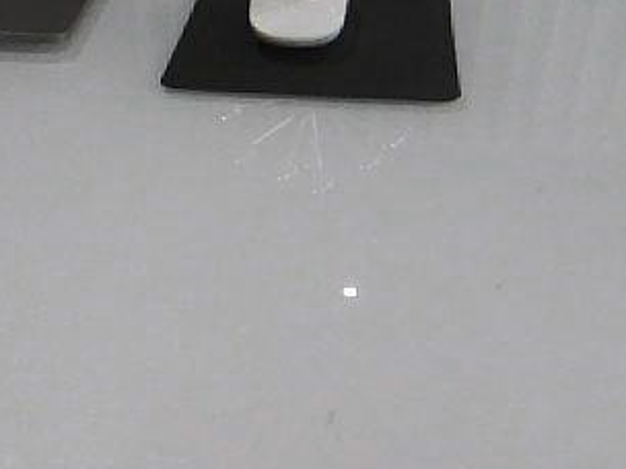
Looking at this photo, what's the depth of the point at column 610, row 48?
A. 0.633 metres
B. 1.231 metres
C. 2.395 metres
A
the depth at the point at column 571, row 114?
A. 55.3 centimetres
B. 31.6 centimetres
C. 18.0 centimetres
A
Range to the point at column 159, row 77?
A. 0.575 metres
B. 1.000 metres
A
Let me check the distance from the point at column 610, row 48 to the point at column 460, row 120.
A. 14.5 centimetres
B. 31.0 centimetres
A
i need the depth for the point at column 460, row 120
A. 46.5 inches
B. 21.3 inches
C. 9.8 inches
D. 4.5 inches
B
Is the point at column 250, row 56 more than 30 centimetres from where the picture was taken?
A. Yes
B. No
A
